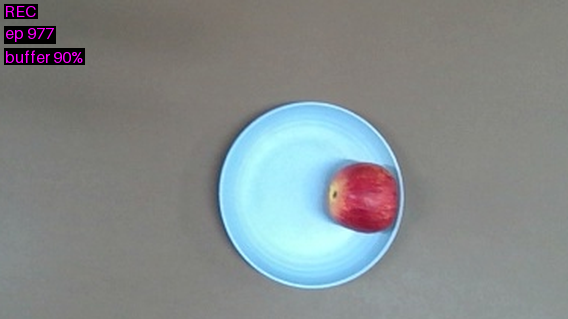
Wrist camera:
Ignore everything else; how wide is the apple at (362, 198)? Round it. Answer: 0.07 m
